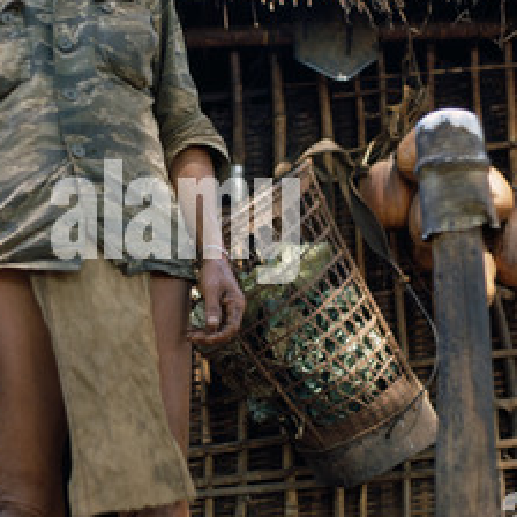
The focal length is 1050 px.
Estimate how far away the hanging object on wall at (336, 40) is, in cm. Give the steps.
Edge pixels: (293, 44), (378, 44)
Physical size ≈ 29.1 cm
Size in the image = 378 - 293 = 85 px
Depth = focal length × physical size / size in the image = 1050 × 29.1 / 85 = 359.5 cm
